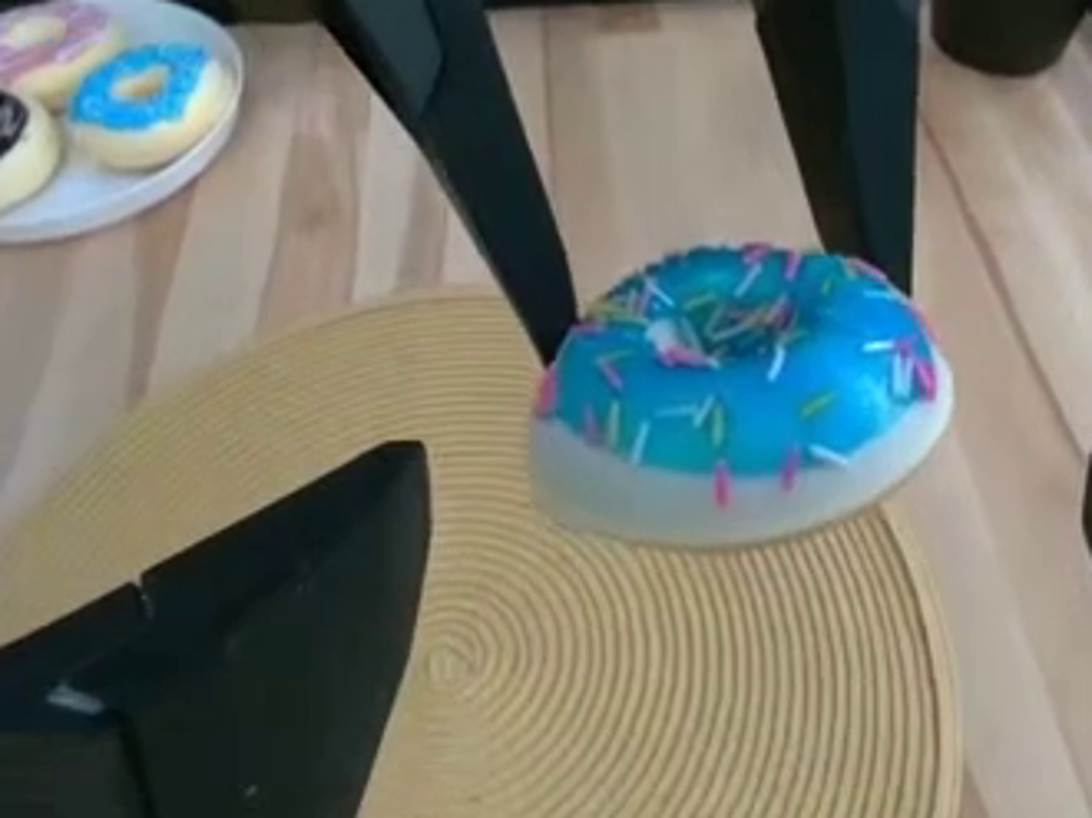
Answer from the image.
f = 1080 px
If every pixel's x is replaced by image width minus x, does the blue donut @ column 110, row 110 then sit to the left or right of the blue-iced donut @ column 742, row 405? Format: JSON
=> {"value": "right"}
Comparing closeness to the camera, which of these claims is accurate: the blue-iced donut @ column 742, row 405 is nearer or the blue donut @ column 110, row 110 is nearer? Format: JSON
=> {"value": "the blue-iced donut is nearer"}
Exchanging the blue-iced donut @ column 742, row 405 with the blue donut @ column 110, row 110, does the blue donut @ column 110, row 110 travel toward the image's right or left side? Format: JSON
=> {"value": "right"}
